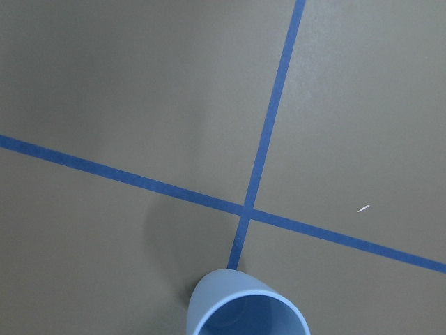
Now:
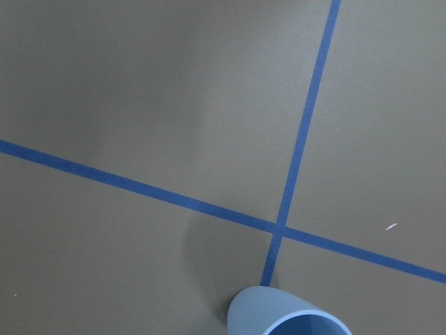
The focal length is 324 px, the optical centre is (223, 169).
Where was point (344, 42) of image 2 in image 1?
[315, 20]
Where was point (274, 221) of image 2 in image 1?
[242, 204]
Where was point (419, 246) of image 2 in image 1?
[392, 229]
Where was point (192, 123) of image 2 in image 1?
[156, 103]
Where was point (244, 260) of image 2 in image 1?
[210, 243]
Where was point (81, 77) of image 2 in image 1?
[39, 57]
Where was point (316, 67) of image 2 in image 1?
[286, 46]
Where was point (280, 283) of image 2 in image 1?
[247, 266]
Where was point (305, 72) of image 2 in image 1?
[274, 51]
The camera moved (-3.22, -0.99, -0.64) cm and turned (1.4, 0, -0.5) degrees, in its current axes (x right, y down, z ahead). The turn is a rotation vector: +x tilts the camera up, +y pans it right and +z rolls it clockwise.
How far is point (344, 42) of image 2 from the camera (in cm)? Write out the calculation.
Same point in image 1: (315, 20)
Lens distortion: small
Corrected for the turn = (315, 20) rotated by (-1.4, 0, 0.5) degrees = (315, 30)
Parallax in x = 315 − 344 = -29 px
Pixels from centre = 315 − 223 = 92 px
Depth = (focal length × move right − pixels from centre × move ahead) / parallax = (324 × (-3.22) − 92 × (-0.64)) / (-29) = (-1043.28 − (-58.88)) / (-29) = -984.4 / (-29) = 33.9 cm
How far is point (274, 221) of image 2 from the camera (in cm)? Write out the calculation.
Same point in image 1: (242, 204)
Lens distortion: small
Corrected for the turn = (242, 204) rotated by (-1.4, 0, 0.5) degrees = (242, 212)
Parallax in x = 242 − 274 = -32 px
Pixels from centre = 242 − 223 = 19 px
Depth = (focal length × move right − pixels from centre × move ahead) / parallax = (324 × (-3.22) − 19 × (-0.64)) / (-32) = (-1043.28 − (-12.16)) / (-32) = -1031.12 / (-32) = 32.2 cm
